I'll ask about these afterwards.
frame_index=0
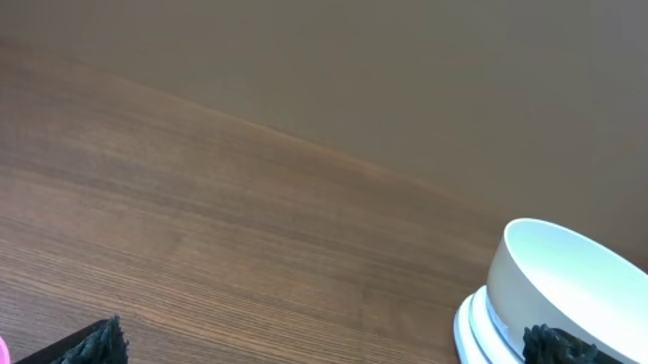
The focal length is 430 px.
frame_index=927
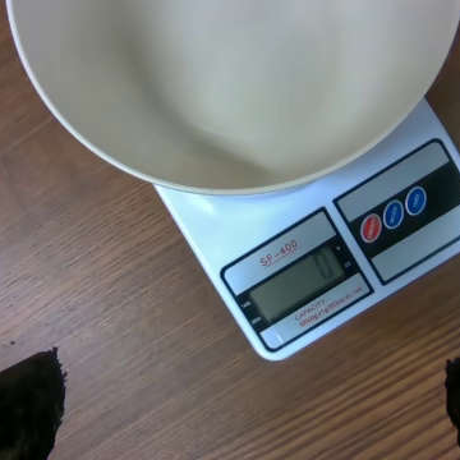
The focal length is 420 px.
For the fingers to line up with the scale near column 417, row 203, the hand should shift 8 centimeters right.
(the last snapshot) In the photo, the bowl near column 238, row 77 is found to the left of the gripper.
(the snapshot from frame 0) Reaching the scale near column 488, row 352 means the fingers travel 12 centimeters right, 19 centimeters down and 17 centimeters forward.
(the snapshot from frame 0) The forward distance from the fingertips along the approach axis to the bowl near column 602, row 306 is 24 centimeters.
